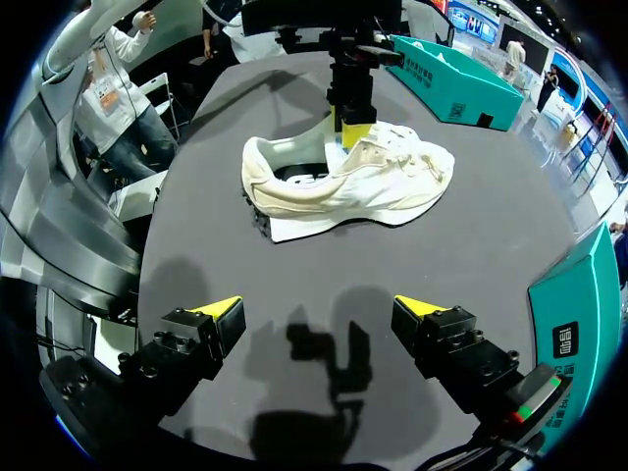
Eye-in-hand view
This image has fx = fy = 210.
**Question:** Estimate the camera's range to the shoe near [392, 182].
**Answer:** It's 218 mm away.

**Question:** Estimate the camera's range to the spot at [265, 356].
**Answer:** It's 194 mm away.

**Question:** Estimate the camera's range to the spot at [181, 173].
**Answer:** It's 343 mm away.

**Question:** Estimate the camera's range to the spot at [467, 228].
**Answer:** It's 252 mm away.

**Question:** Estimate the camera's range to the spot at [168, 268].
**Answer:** It's 249 mm away.

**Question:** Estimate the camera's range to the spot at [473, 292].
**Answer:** It's 207 mm away.

